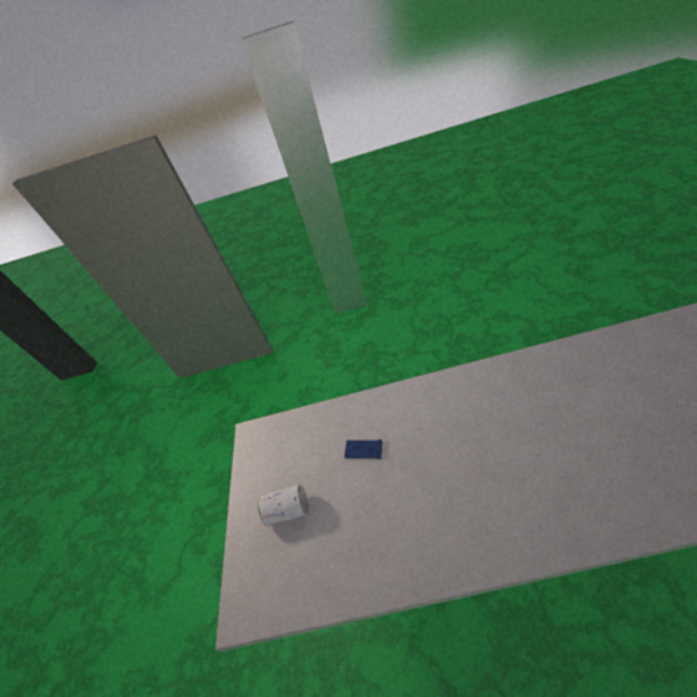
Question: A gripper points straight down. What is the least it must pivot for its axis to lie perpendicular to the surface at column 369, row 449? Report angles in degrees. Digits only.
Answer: 2

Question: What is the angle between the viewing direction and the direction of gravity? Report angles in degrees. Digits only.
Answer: 46

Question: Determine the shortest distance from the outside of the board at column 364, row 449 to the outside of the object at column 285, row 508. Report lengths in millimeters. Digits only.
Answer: 136

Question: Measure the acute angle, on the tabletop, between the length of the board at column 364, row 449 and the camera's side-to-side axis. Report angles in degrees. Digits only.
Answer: 8

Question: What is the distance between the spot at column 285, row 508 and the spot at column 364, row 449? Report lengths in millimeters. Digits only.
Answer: 255

